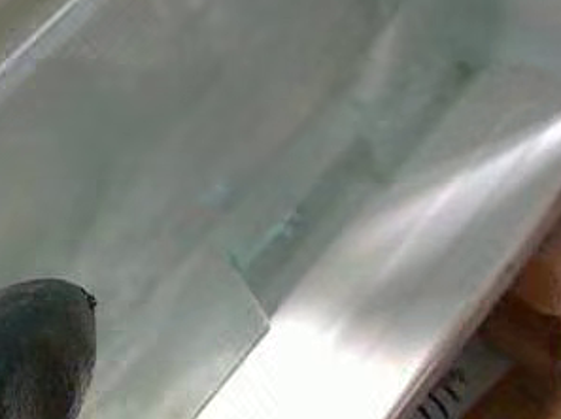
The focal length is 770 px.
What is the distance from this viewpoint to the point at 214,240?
15.38 inches

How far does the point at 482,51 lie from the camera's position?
50.1 cm

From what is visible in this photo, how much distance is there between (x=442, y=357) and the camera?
0.40m

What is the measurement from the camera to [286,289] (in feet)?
1.44

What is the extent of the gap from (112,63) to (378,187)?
0.693ft

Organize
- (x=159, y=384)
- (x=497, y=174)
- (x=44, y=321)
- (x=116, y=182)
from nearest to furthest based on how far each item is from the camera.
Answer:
(x=44, y=321), (x=116, y=182), (x=159, y=384), (x=497, y=174)

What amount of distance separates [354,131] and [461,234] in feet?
0.28

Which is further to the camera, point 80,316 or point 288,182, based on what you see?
point 288,182

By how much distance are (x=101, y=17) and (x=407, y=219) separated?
9.06 inches

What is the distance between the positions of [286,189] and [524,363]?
29.3 centimetres

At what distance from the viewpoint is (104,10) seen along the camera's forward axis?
0.923 feet

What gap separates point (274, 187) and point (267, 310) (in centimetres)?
7.2

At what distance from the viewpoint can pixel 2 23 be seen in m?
0.25

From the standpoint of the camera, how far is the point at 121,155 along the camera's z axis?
0.33m

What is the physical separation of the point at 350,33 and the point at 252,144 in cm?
8.0

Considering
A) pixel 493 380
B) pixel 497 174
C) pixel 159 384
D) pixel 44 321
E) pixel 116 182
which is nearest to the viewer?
pixel 44 321

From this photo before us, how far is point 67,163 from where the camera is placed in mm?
311

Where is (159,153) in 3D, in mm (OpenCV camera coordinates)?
(-54, -24, 348)

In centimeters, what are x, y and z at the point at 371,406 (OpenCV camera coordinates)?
(4.7, 10.2, 39.0)

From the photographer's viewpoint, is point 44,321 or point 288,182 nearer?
point 44,321

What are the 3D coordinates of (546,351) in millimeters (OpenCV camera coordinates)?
(196, 106, 559)

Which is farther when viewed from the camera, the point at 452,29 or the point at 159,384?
the point at 452,29

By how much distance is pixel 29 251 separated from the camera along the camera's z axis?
0.32 m
